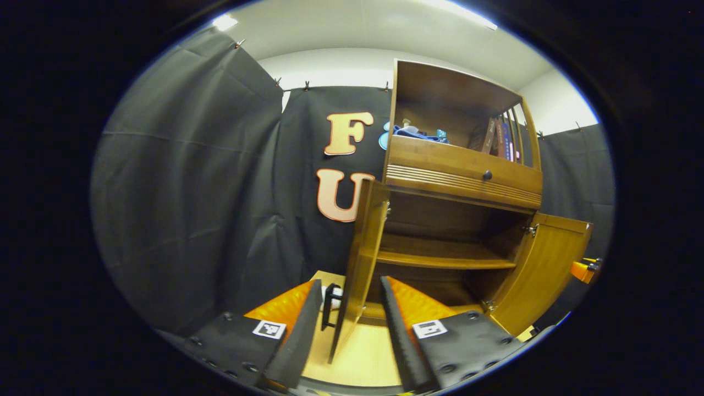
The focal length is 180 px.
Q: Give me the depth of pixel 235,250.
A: Maybe 752 millimeters.
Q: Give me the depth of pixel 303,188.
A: Maybe 1081 millimeters.
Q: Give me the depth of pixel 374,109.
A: Maybe 987 millimeters.
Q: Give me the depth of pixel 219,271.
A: Maybe 595 millimeters.
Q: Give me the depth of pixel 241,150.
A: Maybe 728 millimeters.
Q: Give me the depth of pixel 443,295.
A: Maybe 652 millimeters.
